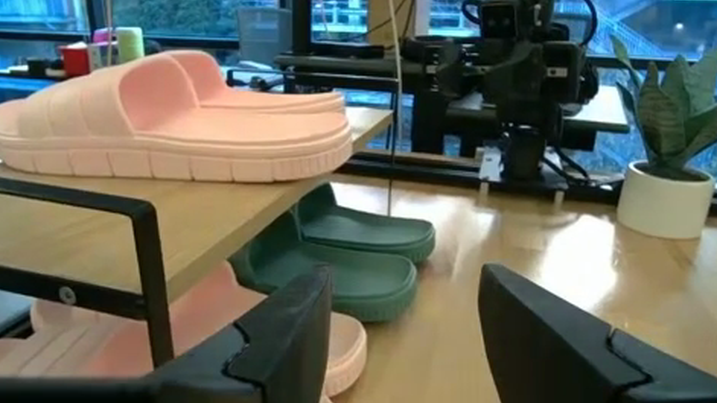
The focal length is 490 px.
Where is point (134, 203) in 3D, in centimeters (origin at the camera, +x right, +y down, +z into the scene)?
(-8.3, 0.1, 18.3)

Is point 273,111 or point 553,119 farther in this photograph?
point 553,119

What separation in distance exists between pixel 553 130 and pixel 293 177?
1.718ft

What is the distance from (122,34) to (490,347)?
262.1 centimetres

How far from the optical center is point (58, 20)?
3513 millimetres

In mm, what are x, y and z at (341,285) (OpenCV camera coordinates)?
(-3, 15, 91)

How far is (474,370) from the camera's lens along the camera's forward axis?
0.370 meters

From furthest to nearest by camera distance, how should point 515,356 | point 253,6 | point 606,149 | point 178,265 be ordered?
point 253,6
point 606,149
point 178,265
point 515,356

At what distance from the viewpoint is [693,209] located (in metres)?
0.595

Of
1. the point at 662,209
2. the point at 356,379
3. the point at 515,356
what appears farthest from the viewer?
the point at 662,209

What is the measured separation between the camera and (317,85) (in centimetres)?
120.3

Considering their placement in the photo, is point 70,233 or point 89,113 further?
point 89,113

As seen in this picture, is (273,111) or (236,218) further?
(273,111)

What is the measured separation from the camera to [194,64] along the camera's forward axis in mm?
384

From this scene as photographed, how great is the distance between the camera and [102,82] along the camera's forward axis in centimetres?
29.2

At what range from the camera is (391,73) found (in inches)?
43.37

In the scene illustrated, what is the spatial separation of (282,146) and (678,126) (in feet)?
1.688

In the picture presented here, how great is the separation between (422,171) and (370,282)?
38.8cm

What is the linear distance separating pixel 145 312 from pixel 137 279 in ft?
0.048

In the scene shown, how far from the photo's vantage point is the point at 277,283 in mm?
435

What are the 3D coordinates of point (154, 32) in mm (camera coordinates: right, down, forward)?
(-1385, -1149, 3339)

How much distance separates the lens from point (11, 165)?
1.046 ft

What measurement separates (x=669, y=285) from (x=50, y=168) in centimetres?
55.7
